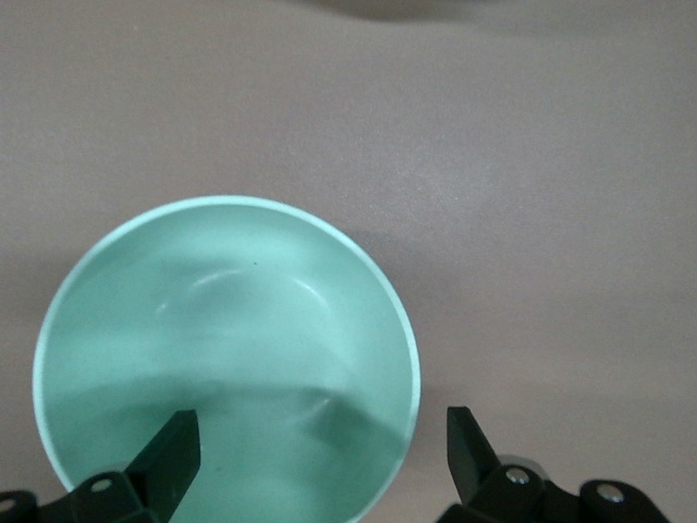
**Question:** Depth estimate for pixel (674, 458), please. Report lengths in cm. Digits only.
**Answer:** 20.6

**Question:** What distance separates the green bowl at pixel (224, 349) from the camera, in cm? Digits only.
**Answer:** 18.6

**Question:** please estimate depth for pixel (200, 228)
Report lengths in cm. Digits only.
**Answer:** 15.6

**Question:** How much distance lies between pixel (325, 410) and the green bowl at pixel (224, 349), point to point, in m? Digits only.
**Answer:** 0.052

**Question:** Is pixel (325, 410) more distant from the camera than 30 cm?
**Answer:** no

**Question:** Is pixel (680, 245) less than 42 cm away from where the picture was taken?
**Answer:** yes

